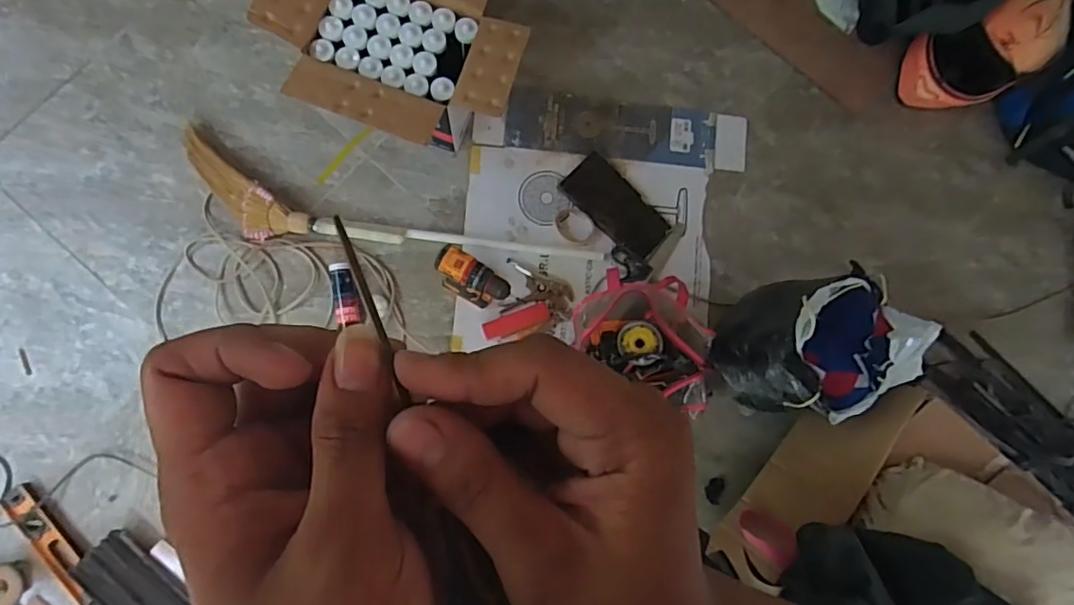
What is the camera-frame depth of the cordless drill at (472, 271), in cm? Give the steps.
Opposite edges: (438, 253), (504, 299)
Actual size parallel to the image plane ≈ 16.8 cm
Size in the image = √((504 - 438)² + (299 - 253)²) = 80 px
Focal length ≈ 560 px
Depth = focal length · actual size / size in the image = 560 · 16.8 / 80 = 117.6 cm
